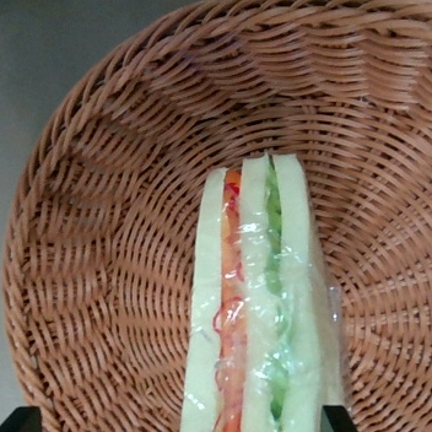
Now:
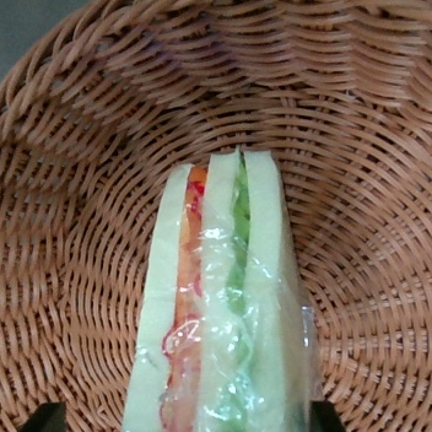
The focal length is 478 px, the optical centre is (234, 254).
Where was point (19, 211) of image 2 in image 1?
[73, 216]
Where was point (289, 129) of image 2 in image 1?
[310, 133]
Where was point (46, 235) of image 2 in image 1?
[95, 236]
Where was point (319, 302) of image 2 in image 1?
[343, 285]
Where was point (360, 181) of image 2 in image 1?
[375, 176]
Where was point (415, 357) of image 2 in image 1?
[431, 330]
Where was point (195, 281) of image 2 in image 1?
[237, 269]
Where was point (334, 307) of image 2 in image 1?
[357, 288]
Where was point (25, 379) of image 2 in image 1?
[81, 366]
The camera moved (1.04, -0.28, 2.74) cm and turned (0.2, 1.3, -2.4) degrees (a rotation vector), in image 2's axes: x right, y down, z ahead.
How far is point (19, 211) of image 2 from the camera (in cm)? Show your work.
Same point in image 1: (73, 216)
Lens distortion: small
Corrected for the turn = (73, 216) rotated by (-0.2, -1.3, 2.4) degrees = (63, 210)
Parallax in x = 63 - 19 = 44 px
Pixels from centre = 63 - 234 = -171 px
Depth = (focal length * move right - pixels from centre * move ahead) / parallax = (478 * 1.04 - (-171) * 2.74) / 44 = (497.12 - (-468.54)) / 44 = 965.66 / 44 = 21.9 cm
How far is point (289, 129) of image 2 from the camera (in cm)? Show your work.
Same point in image 1: (310, 133)
Lens distortion: small
Corrected for the turn = (310, 133) rotated by (-0.2, -1.3, 2.4) degrees = (304, 138)
Parallax in x = 304 - 289 = 15 px
Pixels from centre = 304 - 234 = 70 px
Depth = (focal length * move right - pixels from centre * move ahead) / parallax = (478 * 1.04 - 70 * 2.74) / 15 = (497.12 - 191.8) / 15 = 305.32 / 15 = 20.4 cm
